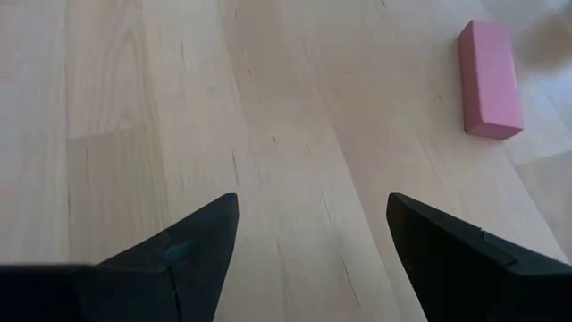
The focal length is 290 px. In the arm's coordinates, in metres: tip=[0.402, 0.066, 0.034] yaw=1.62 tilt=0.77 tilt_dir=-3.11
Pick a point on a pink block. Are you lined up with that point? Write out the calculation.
Pink block: pixel (492, 107)
Spot straight below the gripper: (307, 229)
Offset right in the image ≈ 0.102 m
Offset up in the image ≈ 0.065 m
Image right, in the arm's axes = (cos(yaw), sin(yaw)) = (cos(1.62), sin(1.62)) = (-0.049, 0.999)
Image up, in the arm's axes = (-sin(yaw), cos(yaw)) = (-0.999, -0.049)
Move = offset right · image right + offset up · image up = 0.102 · (-0.049, 0.999) + 0.065 · (-0.999, -0.049) = (-0.070, 0.099) m
Goal = tip + move = (0.402, 0.066) + (-0.070, 0.099) = (0.332, 0.165) m
Length of the move = √((-0.070)² + 0.099²) = 0.121 m
Lined up (within 0.02 m)? 0.121 ≥ 0.02, so no
